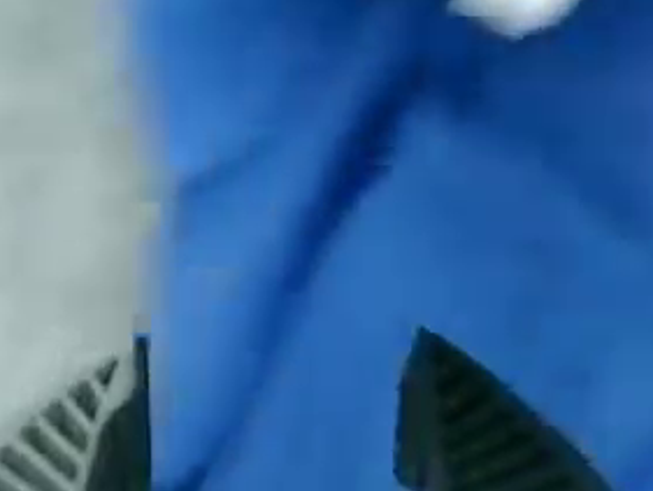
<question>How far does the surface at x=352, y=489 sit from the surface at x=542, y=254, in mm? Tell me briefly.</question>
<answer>Approximately 60 mm.</answer>
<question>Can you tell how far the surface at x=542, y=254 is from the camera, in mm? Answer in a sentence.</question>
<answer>The depth is 207 mm.</answer>
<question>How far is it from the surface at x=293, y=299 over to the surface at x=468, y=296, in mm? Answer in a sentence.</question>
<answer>The distance is about 34 mm.</answer>
